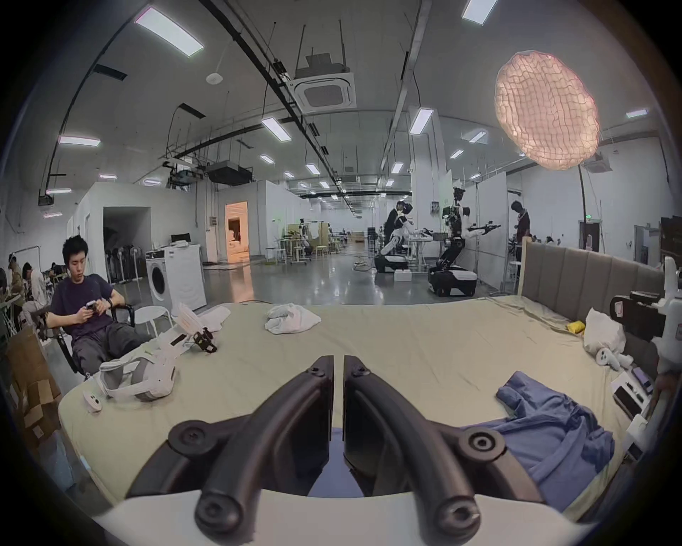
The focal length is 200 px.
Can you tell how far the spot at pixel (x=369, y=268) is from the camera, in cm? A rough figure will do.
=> 468 cm
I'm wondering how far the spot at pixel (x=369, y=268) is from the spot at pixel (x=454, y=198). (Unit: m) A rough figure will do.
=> 2.61 m
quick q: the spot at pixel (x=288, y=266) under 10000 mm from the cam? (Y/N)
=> Y
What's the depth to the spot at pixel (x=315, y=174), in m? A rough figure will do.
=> 7.02 m
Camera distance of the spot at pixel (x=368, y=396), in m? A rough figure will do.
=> 0.07 m
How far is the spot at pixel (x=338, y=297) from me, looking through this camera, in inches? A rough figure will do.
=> 113 in
